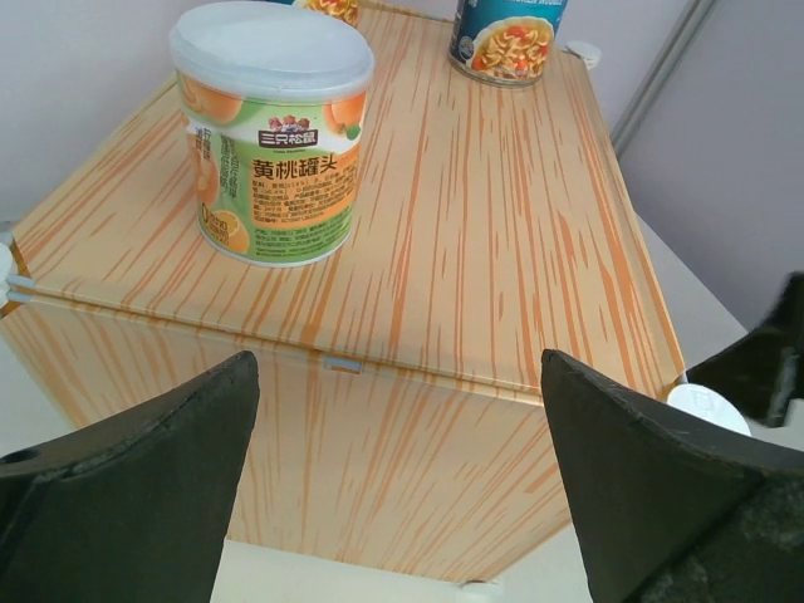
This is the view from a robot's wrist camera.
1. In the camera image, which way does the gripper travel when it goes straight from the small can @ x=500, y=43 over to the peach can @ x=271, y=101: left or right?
left
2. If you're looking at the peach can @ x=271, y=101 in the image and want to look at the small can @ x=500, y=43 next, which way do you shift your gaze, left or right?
right
